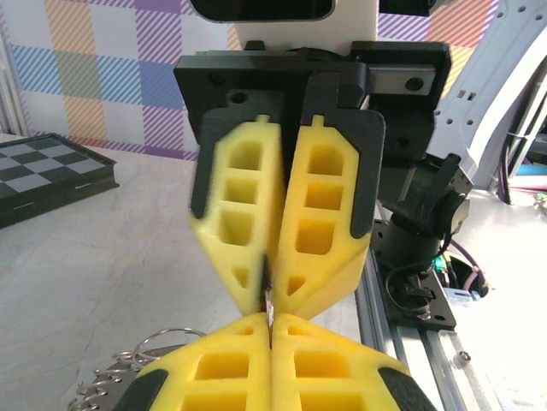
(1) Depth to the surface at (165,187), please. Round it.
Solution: Somewhere near 22 in.
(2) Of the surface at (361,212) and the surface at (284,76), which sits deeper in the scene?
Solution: the surface at (284,76)
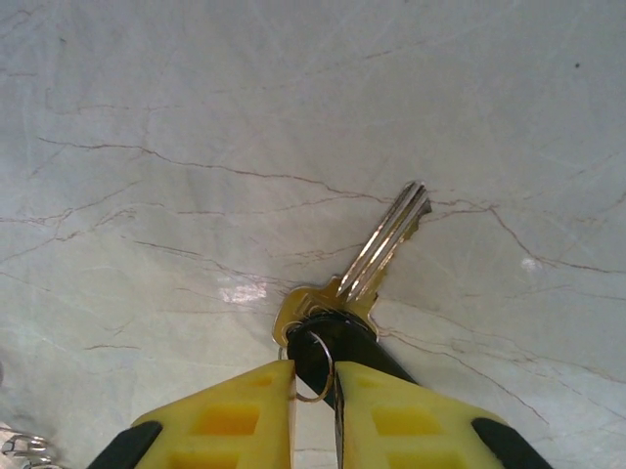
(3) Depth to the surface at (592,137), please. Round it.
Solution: Somewhere near 3 in.
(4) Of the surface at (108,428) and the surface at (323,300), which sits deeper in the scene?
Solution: the surface at (108,428)
